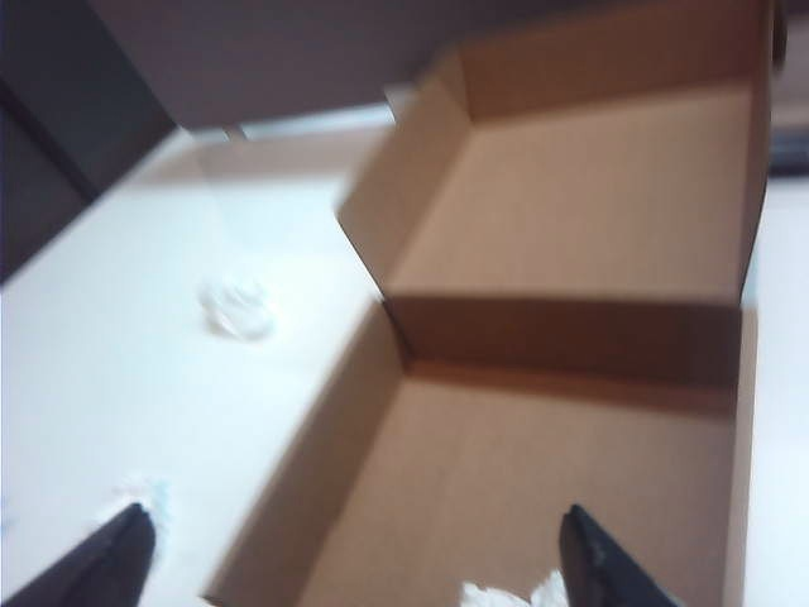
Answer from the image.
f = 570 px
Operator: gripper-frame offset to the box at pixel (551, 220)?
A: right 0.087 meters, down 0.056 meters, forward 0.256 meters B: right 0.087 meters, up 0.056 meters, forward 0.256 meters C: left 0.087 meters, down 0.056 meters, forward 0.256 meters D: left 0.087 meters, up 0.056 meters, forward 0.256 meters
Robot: A
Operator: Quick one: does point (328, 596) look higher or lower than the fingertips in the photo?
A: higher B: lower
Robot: B
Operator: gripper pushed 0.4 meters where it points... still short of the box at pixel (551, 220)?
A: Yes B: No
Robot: B
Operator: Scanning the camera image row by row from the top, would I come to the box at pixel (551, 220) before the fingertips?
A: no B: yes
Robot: B
